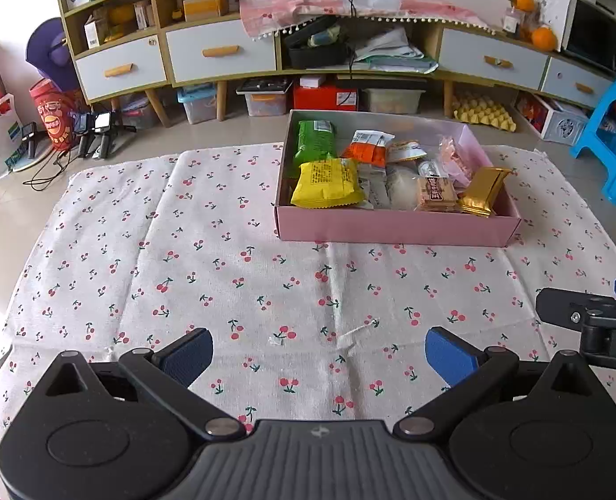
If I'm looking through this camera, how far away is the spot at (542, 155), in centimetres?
The estimated depth of the spot at (542, 155) from the camera is 42.7 cm.
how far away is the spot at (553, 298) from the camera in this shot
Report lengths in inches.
In this image, the depth of the spot at (553, 298) is roughly 5.4 in.
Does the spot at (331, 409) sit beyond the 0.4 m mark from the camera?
no
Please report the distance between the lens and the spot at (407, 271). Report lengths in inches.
The spot at (407, 271) has a depth from the camera of 11.9 in.
